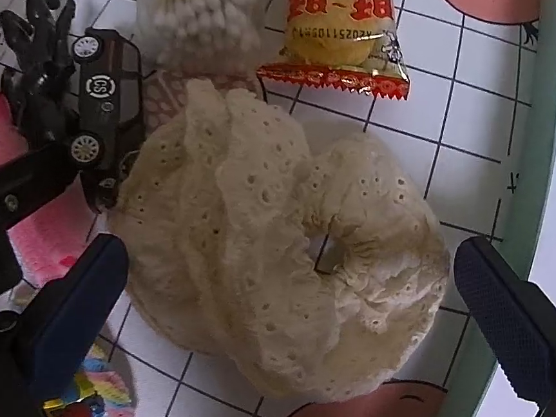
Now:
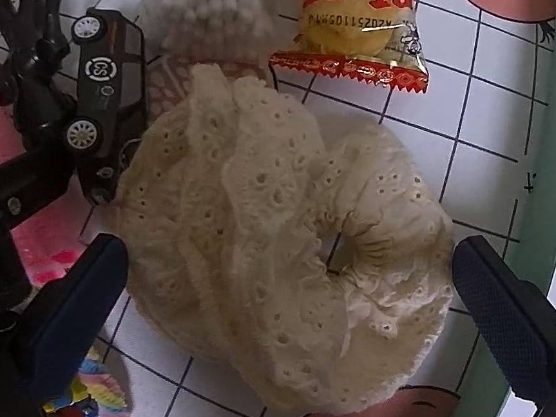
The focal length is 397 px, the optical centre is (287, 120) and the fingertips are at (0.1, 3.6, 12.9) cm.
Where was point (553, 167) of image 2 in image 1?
[533, 168]
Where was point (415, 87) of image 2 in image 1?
[396, 94]
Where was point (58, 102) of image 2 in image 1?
[62, 115]
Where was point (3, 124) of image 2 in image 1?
[10, 139]
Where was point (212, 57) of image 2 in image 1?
[203, 71]
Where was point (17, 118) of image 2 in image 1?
[25, 133]
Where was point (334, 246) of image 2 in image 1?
[323, 246]
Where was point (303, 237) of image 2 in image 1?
[291, 235]
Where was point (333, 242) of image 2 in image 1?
[321, 242]
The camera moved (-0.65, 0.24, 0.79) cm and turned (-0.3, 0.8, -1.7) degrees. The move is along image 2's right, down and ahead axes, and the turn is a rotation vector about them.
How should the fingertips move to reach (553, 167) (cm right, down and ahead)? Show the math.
Same point in image 1: (533, 168)
Lens distortion: too large to triangulate
Depth ≈ 11.3 cm
Right of the camera ≈ 9.1 cm
Down from the camera ≈ 1.6 cm
Offset = (right, down, depth) - fingertips = (9.1, 1.6, 11.3) - (0.1, 3.6, 12.9) = (9.0, -2.0, -1.6) cm
If I closed now, would that point be between the fingertips? no
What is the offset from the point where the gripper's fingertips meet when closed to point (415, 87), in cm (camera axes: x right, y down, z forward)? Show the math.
Same point in image 1: (396, 94)
Lens distortion: small
With the camera's turn undone = (396, 94) rotated by (0.3, -0.8, 1.7) degrees = (391, 95)
Disparity in x = 391 - 415 = -24 px
Pixels from centre = 391 - 287 = 104 px
Depth = (focal length * move right - pixels from centre * move ahead) / disparity = (397 * (-0.65) - 104 * 0.79) / (-24) = (-258.05 - 82.16) / (-24) = -340.21 / (-24) = 14.2 cm
Right of the camera = (x - centre x) * depth / focal length = (415 - 287) * 14.2 / 397 = 4.6 cm
Down from the camera = (y - centre y) * depth / focal length = (87 - 120) * 14.2 / 397 = -1.2 cm
Offset = (right, down, depth) - fingertips = (4.6, -1.2, 14.2) - (0.1, 3.6, 12.9) = (4.5, -4.8, 1.3) cm
If I closed now, would that point be between the fingertips? no
